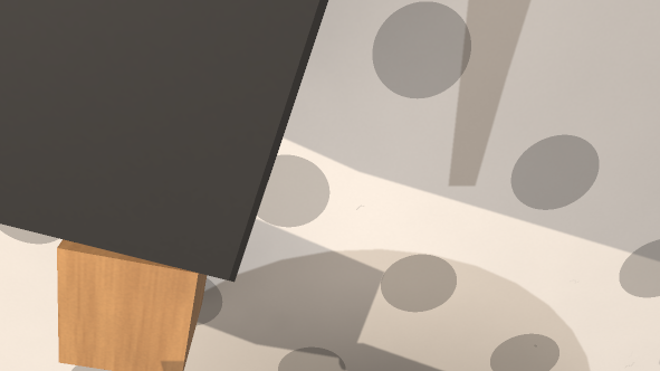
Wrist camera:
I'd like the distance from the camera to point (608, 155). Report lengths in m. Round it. Close to 0.14 meters.
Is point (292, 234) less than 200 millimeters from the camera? Yes
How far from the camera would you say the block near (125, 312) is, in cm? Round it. Maybe 12 centimeters.
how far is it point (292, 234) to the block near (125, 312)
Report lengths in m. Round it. Roughly 0.05 meters.
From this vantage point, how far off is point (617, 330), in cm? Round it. About 17 centimeters from the camera.
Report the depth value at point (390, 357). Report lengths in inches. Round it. I'd say 7 inches.
